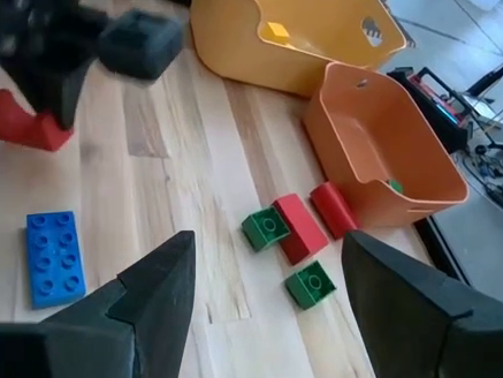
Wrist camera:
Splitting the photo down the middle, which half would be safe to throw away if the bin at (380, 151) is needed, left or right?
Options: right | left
left
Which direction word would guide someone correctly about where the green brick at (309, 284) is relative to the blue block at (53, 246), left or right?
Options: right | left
right
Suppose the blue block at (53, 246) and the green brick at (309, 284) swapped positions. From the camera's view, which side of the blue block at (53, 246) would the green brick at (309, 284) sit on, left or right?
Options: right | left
left
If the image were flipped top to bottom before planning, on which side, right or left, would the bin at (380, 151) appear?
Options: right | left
right
